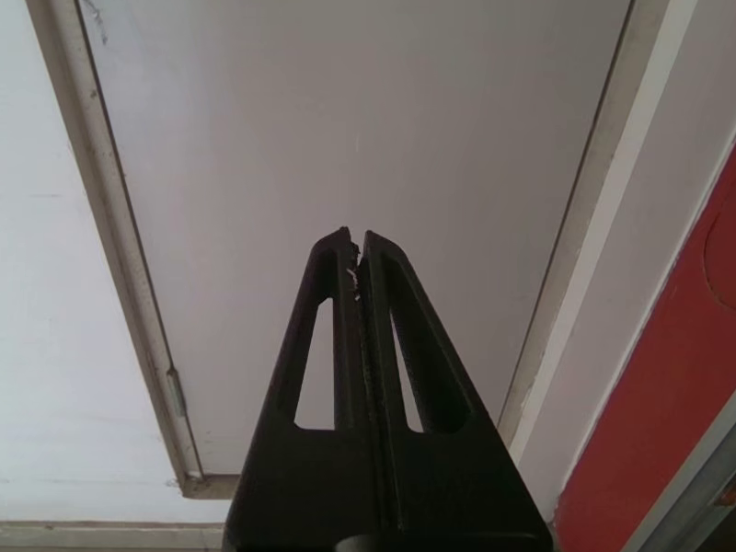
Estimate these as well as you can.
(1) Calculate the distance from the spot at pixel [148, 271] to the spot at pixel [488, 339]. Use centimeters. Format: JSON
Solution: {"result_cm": 47.2}
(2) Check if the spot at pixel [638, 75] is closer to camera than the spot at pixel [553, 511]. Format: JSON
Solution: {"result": true}
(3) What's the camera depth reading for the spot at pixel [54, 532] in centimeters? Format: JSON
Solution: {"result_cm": 111.7}
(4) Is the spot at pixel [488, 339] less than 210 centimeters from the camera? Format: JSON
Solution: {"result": true}
